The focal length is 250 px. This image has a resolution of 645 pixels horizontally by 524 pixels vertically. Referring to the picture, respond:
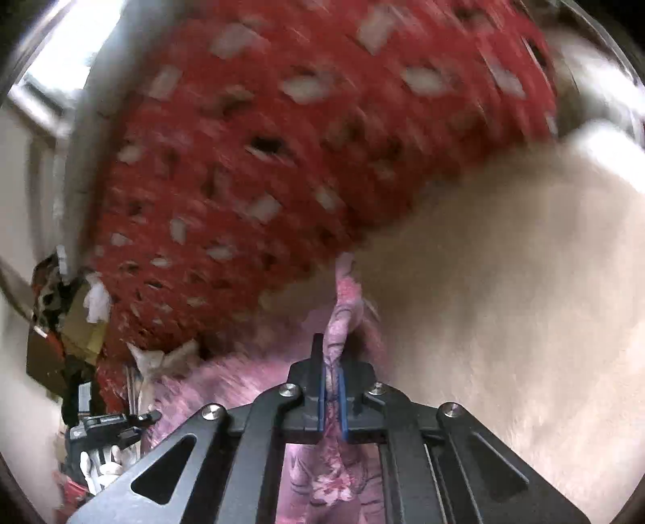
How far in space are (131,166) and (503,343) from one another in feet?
1.15

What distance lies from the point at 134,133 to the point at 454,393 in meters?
0.33

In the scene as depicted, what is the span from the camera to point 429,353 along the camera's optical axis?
0.12m

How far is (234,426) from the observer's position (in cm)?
6.5

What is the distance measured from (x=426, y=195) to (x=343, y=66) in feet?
0.43

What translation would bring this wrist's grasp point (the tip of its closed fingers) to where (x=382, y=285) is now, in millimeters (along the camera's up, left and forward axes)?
(30, -38, 39)

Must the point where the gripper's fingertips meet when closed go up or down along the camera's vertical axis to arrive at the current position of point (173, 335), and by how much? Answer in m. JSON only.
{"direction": "down", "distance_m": 0.101}

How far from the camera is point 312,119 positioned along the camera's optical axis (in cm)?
17.3

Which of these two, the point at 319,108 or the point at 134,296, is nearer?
the point at 319,108

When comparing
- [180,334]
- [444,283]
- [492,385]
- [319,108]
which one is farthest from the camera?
[180,334]

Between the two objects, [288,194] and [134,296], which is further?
[134,296]

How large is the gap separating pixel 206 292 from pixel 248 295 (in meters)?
0.07

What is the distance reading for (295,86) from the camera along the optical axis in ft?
0.50

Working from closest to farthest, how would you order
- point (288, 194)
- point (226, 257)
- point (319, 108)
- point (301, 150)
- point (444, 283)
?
point (444, 283) < point (319, 108) < point (301, 150) < point (288, 194) < point (226, 257)

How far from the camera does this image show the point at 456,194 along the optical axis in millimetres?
163

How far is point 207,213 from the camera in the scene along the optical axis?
0.24 meters

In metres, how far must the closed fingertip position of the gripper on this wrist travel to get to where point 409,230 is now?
0.10

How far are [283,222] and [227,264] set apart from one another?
104mm

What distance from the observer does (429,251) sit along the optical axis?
0.15 m

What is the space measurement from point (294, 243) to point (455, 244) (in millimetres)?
178

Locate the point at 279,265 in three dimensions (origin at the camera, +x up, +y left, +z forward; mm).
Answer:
(13, 58, 304)

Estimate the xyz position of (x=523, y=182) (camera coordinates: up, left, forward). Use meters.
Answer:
(0.064, -0.135, 0.121)

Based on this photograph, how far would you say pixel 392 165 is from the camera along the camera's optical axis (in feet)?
0.66

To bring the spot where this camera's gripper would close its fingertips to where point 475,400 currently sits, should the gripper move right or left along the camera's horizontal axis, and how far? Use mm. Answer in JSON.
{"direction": "right", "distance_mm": 69}

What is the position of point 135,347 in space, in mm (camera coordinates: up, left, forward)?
(-220, 583, 570)

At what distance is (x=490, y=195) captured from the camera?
13.9 cm

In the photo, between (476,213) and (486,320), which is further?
(476,213)
